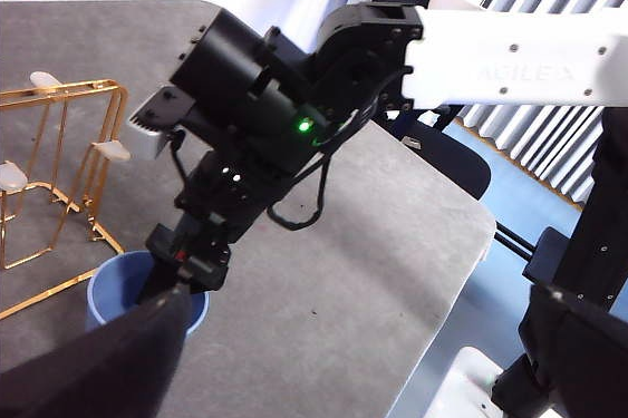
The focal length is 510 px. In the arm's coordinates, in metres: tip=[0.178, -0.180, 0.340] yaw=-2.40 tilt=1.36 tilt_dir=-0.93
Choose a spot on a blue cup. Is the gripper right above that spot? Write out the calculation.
Blue cup: pixel (115, 284)
Spot straight below the gripper: below the picture
Gap right in the picture ≈ -0.095 m
Gap up in the picture ≈ 0.192 m
Picture right, in the arm's axes = (cos(yaw), sin(yaw)) = (cos(-2.40), sin(-2.40)) = (-0.737, -0.675)
Picture up, in the arm's axes = (-sin(yaw), cos(yaw)) = (0.675, -0.737)
Move = gap right × picture right + gap up × picture up = -0.095 × (-0.737, -0.675) + 0.192 × (0.675, -0.737) = (0.200, -0.077) m
Target = tip + move = (0.178, -0.180) + (0.200, -0.077) = (0.378, -0.257) m
Length of the move = √(0.200² + (-0.077)²) = 0.214 m
Lined up (within 0.02 m)? 0.214 ≥ 0.02, so no
